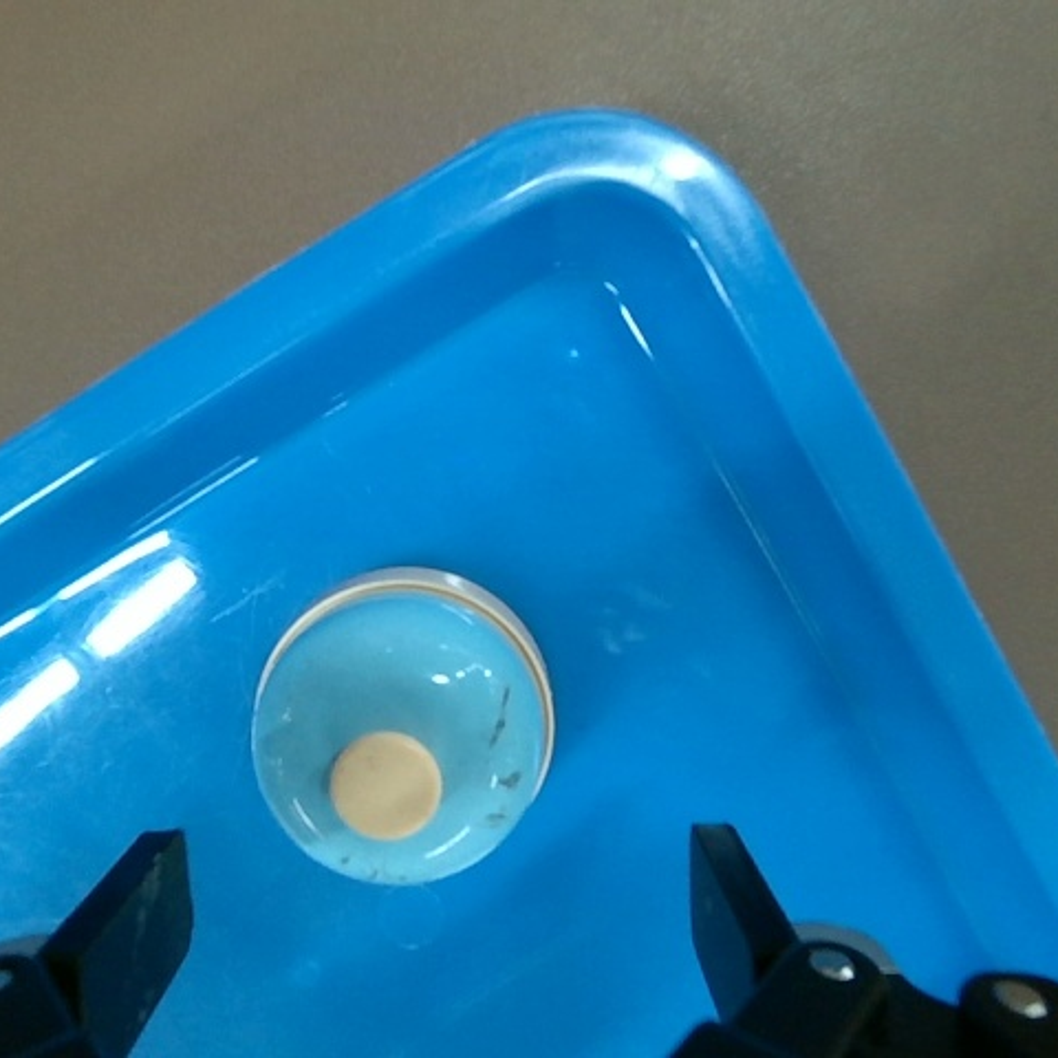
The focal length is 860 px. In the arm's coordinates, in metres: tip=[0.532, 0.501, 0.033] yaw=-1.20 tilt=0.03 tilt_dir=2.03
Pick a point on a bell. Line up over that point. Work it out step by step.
Bell: at (406, 724)
Spot straight below the gripper: (437, 842)
Error right in the image ≈ -0.005 m
Error up in the image ≈ 0.024 m
Image right, in the arm's axes = (cos(yaw), sin(yaw)) = (cos(-1.20), sin(-1.20)) = (0.362, -0.932)
Image up, in the arm's axes = (-sin(yaw), cos(yaw)) = (0.932, 0.362)
Move = error right × image right + error up × image up = -0.005 × (0.362, -0.932) + 0.024 × (0.932, 0.362) = (0.021, 0.013) m
New position = tip + move = (0.532, 0.501) + (0.021, 0.013) = (0.553, 0.514) m
Length of the move = √(0.021² + 0.013²) = 0.025 m
Already lined up (within 0.02 m)? 0.025 ≥ 0.02, so no
